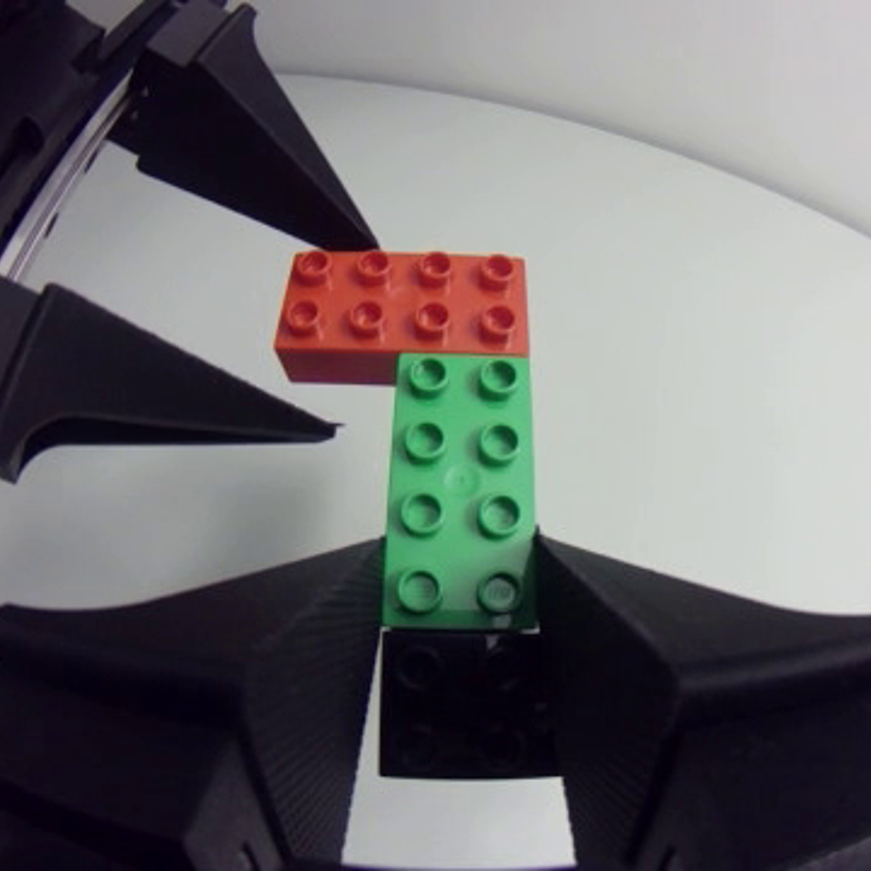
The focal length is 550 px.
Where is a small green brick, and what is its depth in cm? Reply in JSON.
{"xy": [458, 492], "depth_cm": 12.0}
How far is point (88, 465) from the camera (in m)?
0.306
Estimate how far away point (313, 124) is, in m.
0.630
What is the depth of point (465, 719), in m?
0.098
